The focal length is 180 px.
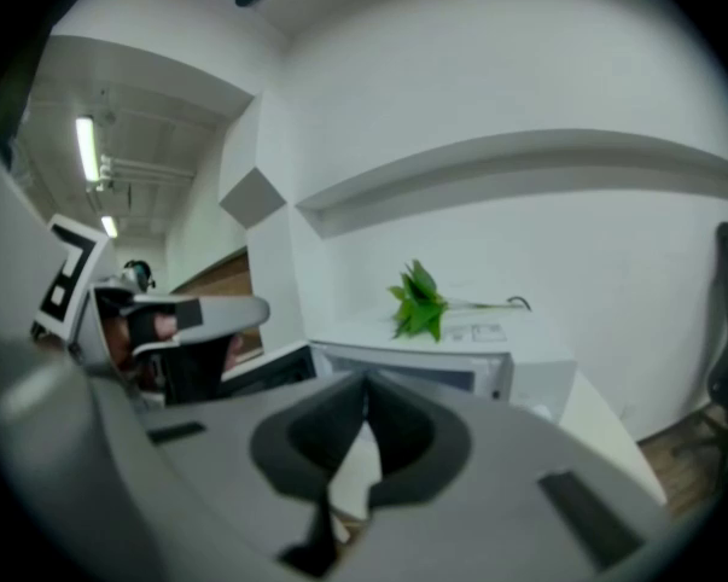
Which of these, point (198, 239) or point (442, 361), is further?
point (198, 239)

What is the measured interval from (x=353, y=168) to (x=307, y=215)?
1.096 ft

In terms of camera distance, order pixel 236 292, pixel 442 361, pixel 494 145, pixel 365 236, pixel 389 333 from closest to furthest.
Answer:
pixel 442 361 → pixel 389 333 → pixel 494 145 → pixel 365 236 → pixel 236 292

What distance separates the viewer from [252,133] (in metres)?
0.568

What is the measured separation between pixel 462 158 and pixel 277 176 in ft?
2.386

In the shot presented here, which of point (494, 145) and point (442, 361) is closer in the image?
point (442, 361)

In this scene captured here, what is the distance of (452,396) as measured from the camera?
0.233 ft

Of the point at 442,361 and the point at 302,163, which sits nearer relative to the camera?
the point at 442,361

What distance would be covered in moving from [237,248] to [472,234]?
1392 millimetres

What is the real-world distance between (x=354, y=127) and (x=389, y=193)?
0.295m

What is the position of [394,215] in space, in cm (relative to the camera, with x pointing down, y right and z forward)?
(-30.4, 12.2, 69.3)

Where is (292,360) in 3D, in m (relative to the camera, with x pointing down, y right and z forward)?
(0.130, -0.132, 0.315)

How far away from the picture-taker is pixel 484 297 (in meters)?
0.575

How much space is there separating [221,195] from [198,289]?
225.0cm

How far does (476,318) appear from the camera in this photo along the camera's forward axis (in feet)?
1.017

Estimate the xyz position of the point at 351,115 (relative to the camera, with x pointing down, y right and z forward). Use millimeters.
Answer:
(-678, -47, 532)

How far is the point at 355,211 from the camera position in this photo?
2.539ft

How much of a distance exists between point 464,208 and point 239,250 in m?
1.370

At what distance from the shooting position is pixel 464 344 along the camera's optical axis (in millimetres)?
226

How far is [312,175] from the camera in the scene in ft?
2.162

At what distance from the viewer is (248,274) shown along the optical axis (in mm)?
1304

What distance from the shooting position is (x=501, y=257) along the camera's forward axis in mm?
530

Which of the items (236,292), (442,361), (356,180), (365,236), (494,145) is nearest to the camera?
(442,361)
